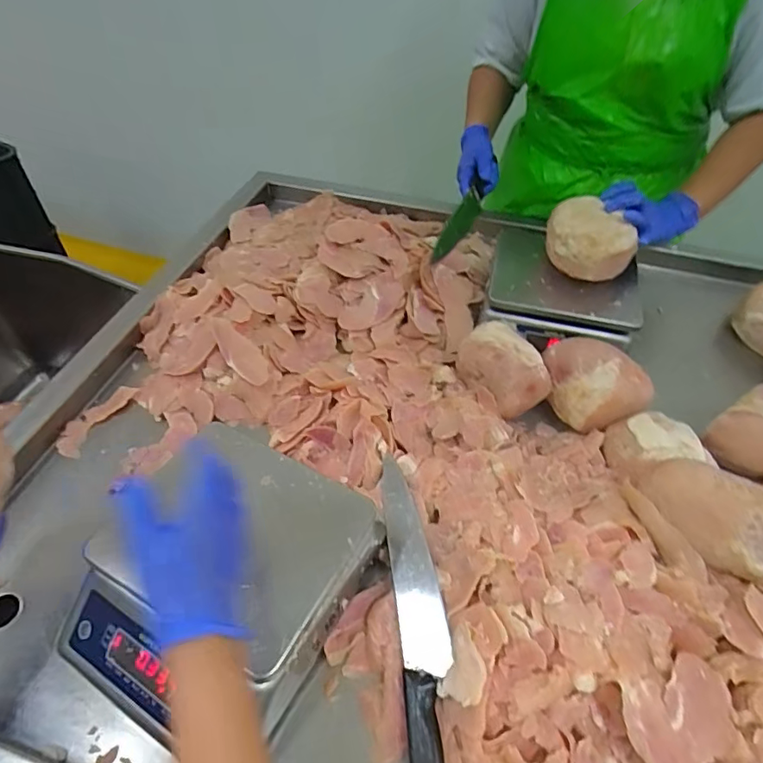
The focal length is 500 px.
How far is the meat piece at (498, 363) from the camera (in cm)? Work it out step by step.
Opposite edges: (468, 334), (541, 402)
Physical size ≈ 14.0 cm
Size in pixels = sqrt((541 - 468)^2 + (402 - 334)^2) = 100 px
Distance = focal length * physical size / size in pixels = 500 * 14.0 / 100 = 70.0 cm
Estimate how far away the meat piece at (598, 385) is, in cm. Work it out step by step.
Opposite edges: (549, 394), (654, 394)
Physical size ≈ 14.6 cm
Size in pixels = 654 - 549 = 105 px
Distance = focal length * physical size / size in pixels = 500 * 14.6 / 105 = 69.5 cm
